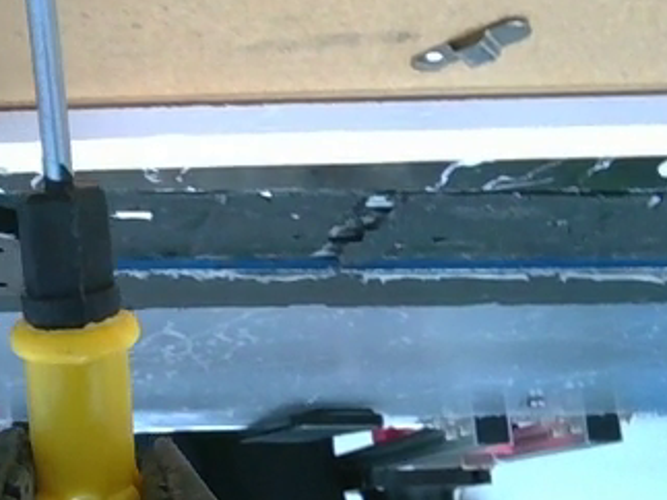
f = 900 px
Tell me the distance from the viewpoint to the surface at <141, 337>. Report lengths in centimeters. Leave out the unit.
44.2
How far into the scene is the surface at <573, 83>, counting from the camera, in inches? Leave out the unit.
8.3
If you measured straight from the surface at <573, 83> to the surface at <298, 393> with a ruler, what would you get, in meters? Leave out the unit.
0.457
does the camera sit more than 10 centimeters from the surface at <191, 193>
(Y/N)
Y
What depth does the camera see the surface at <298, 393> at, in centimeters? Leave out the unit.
64.0
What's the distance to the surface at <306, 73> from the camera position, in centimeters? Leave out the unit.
18.9
